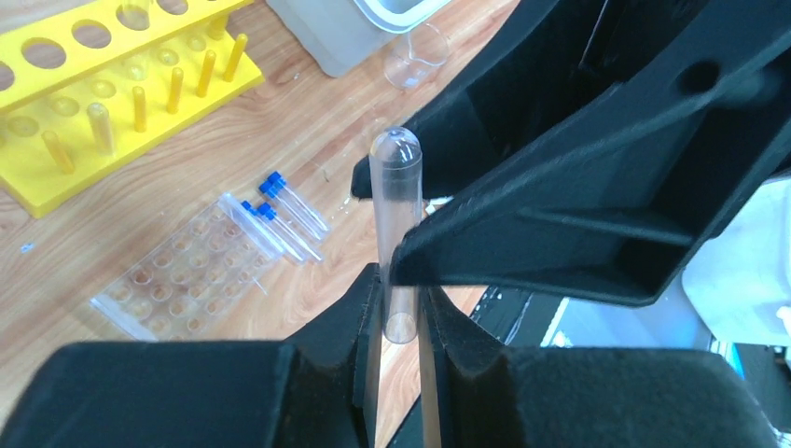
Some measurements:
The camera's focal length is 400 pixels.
Starting at the tube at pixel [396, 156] and applying the offset to the yellow holed block at pixel [36, 181] twice, on which side of the yellow holed block at pixel [36, 181] do you land, left or right?
Left.
Which side of the yellow holed block at pixel [36, 181], left or right as the camera sees it, would you poke so that it slides closer to the blue cap at pixel [265, 210]?
Left.
With equal real widths, which would appear wider in the image: the tube or the blue cap at pixel [265, 210]?
The tube.
To place a caption next to the blue cap at pixel [265, 210] outside the gap between the blue cap at pixel [265, 210] and the gripper, should it sit to the right or left of the blue cap at pixel [265, 210]?
Left.
